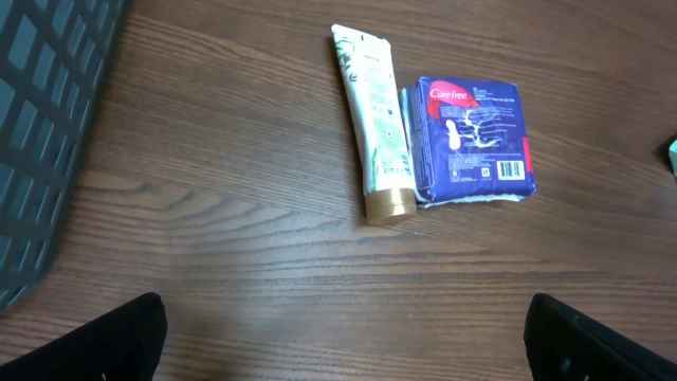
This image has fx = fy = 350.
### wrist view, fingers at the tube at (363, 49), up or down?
up

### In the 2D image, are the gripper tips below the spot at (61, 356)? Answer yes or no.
no

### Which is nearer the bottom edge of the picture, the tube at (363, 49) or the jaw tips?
the jaw tips

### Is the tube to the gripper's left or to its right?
right

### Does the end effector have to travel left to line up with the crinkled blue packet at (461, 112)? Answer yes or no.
no

